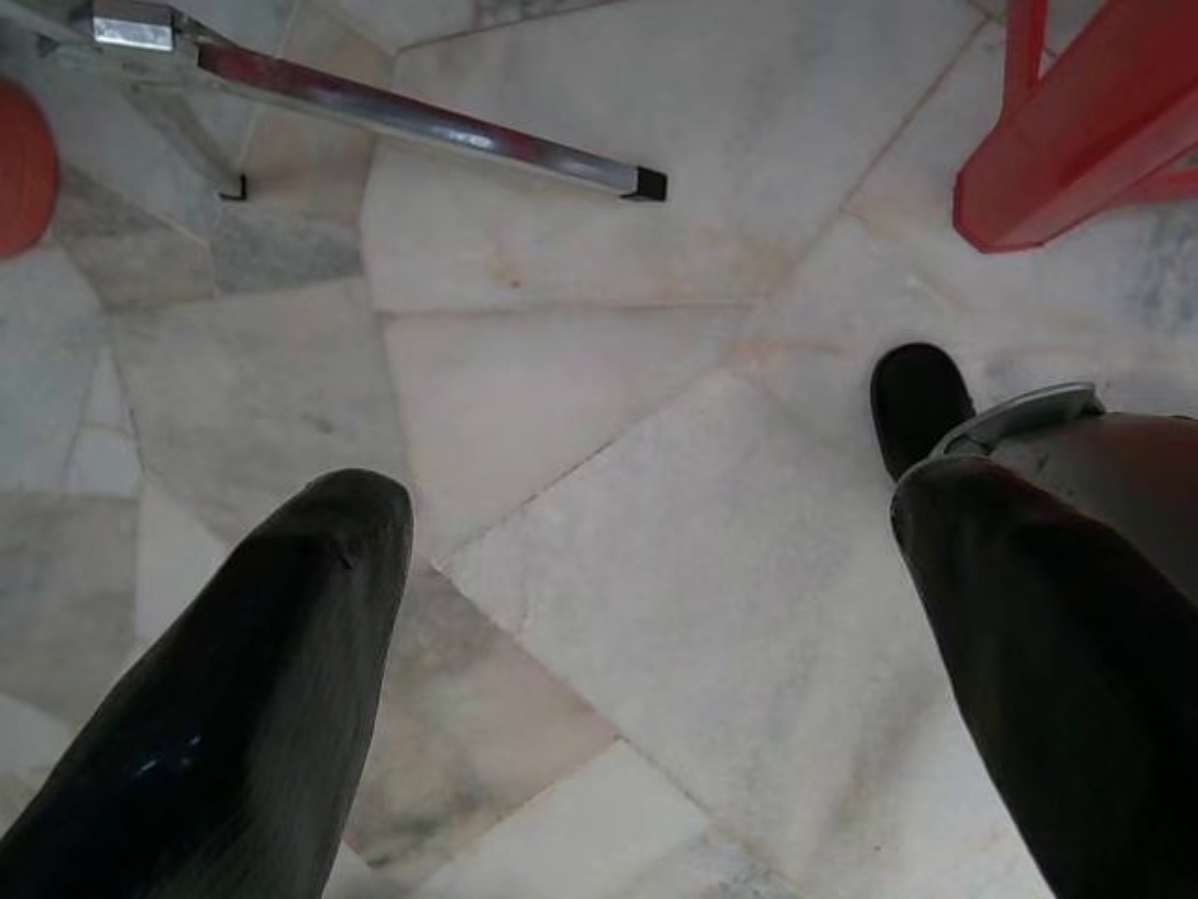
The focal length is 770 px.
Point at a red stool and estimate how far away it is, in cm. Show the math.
Location: (27, 145)
Edge pixels: (29, 98), (29, 246)
Apparent size = 246 - 98 = 148 px
Real size ≈ 14.5 cm
Distance from the camera = focal length × real size / apparent size = 770 × 14.5 / 148 = 75.4 cm
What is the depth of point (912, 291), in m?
0.601
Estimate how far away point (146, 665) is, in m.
0.060
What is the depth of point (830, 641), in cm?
64.3
